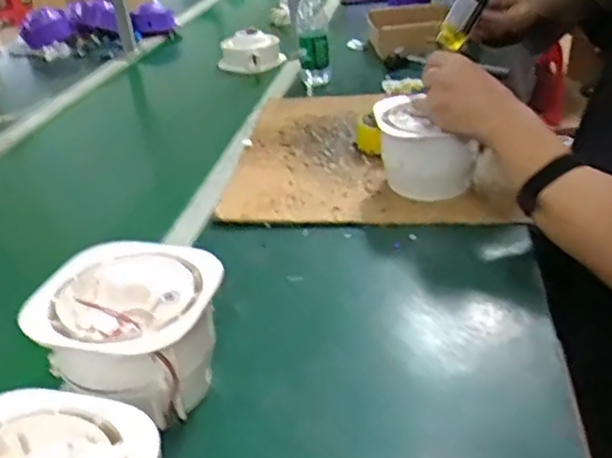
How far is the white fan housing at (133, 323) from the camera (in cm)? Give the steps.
Edge pixels: (19, 328), (215, 328)
Physical size ≈ 16.9 cm
Apparent size = 215 - 19 = 196 px
Focal length ≈ 600 px
Distance = focal length * physical size / apparent size = 600 * 16.9 / 196 = 51.7 cm
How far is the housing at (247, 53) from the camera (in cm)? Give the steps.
Edge pixels: (220, 59), (286, 59)
Physical size ≈ 16.6 cm
Apparent size = 286 - 220 = 66 px
Distance = focal length * physical size / apparent size = 600 * 16.6 / 66 = 150.9 cm
